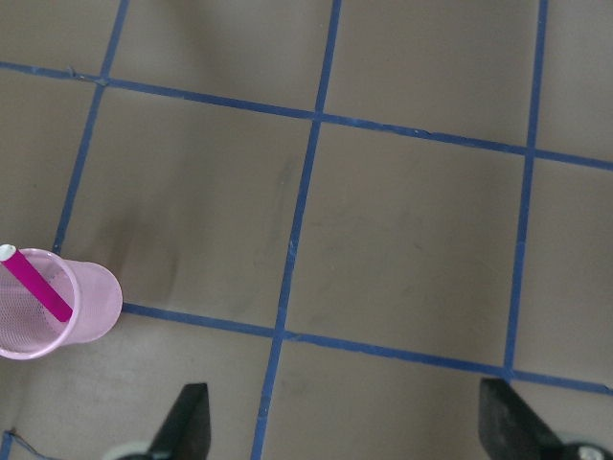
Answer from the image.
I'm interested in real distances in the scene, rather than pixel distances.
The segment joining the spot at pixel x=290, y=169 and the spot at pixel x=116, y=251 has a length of 202 mm.
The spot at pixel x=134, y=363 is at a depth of 450 mm.
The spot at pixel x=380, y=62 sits 496 mm from the camera.
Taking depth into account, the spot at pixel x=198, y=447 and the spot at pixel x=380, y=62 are 456 mm apart.
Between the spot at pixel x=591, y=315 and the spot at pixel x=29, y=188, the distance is 607 mm.
